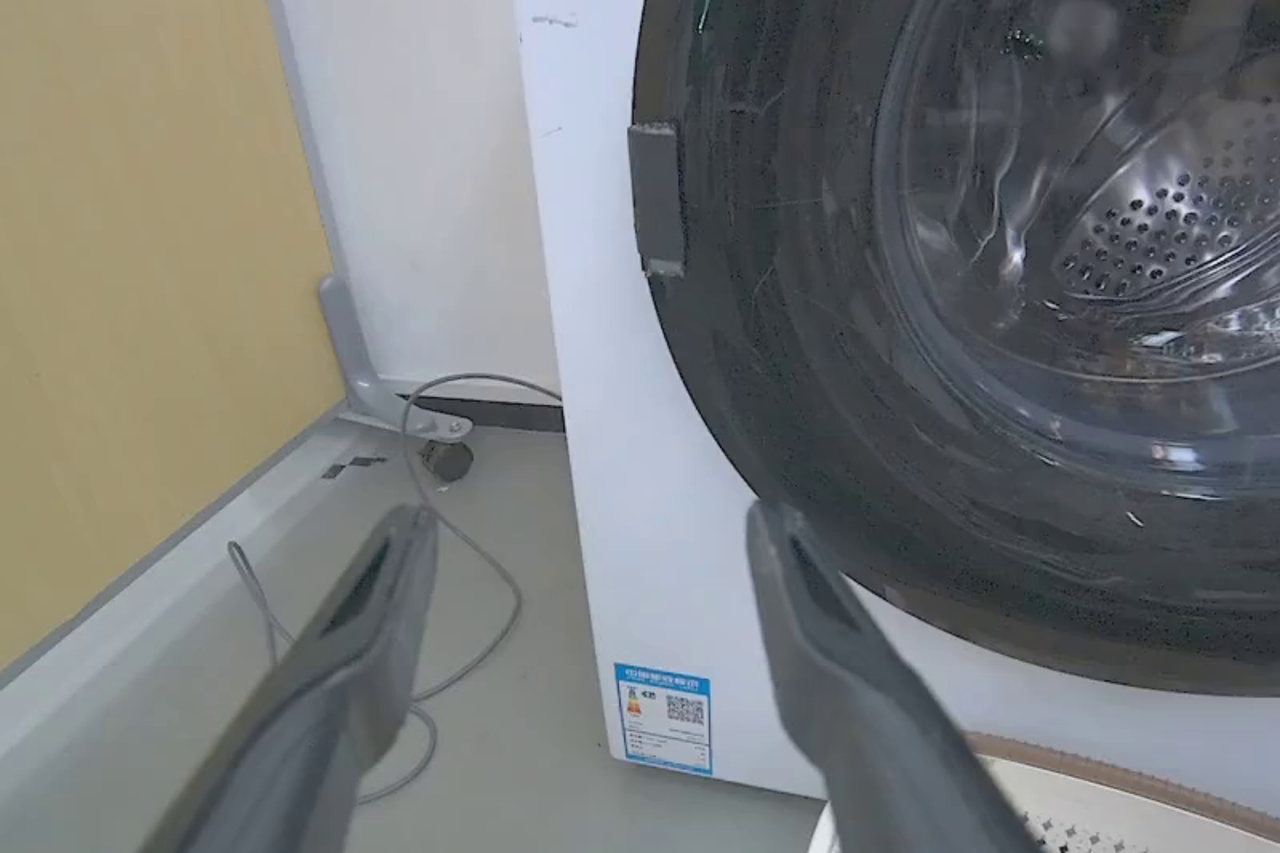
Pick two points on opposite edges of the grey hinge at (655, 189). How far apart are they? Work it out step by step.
True size ≈ 6.1 cm
Edge pixels: (650, 125), (663, 277)
Size in pixels = √((663 − 650)² + (277 − 125)²) = 153 px
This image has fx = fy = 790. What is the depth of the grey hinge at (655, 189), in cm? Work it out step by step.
Distance from the camera = focal length × true size ÷ size in pixels = 790 × 6.1 ÷ 153 = 31.5 cm
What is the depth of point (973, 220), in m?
0.362
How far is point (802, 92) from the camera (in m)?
0.306
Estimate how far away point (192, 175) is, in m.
0.830
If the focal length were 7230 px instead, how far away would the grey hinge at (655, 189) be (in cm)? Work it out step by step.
Distance from the camera = focal length × true size ÷ size in pixels = 7230 × 6.1 ÷ 153 = 288.3 cm
